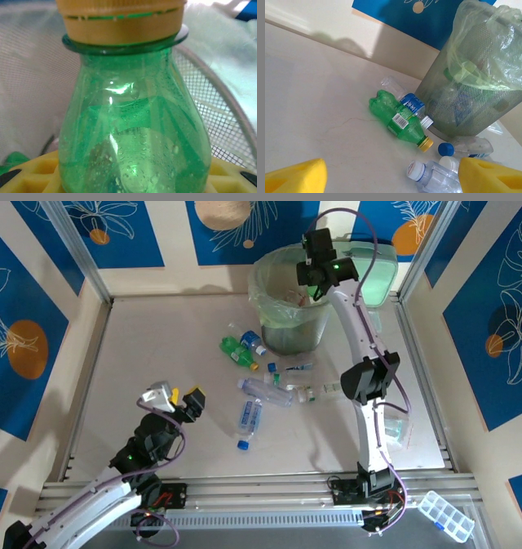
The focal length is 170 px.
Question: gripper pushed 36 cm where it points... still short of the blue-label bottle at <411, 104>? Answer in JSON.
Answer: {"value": false}

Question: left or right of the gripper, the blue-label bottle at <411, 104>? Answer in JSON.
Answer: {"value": "right"}

